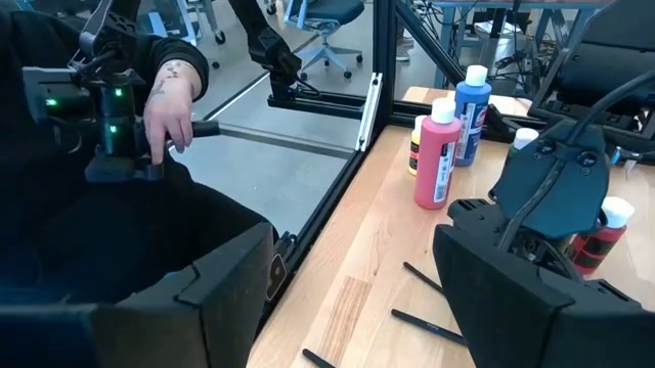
1. Sideways distance, fingertips to the pink bottle?
A. left 131 mm
B. right 131 mm
B. right 131 mm
2. How much further along its pointing direction must the tool tip go to reach the level of the pink bottle?
A. 675 mm
B. 314 mm
B. 314 mm
